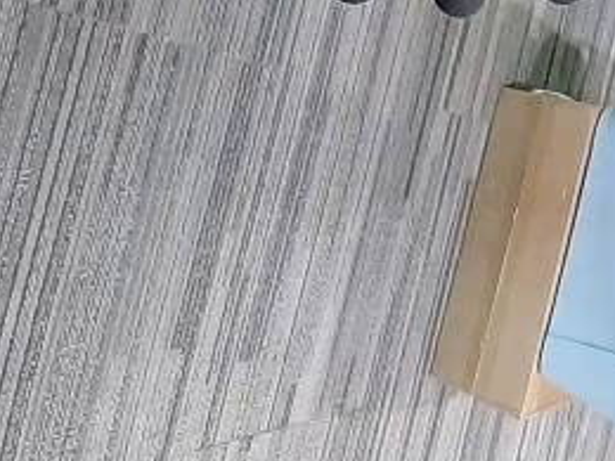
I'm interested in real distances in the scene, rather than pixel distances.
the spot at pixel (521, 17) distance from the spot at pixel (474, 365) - 44.5cm.
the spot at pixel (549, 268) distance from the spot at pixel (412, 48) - 30.3cm.
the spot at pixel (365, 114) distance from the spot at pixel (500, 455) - 66.6cm.
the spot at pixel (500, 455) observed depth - 117.3cm.
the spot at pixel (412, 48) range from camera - 79.1cm.
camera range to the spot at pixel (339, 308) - 83.7cm.
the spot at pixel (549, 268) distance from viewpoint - 84.3cm.
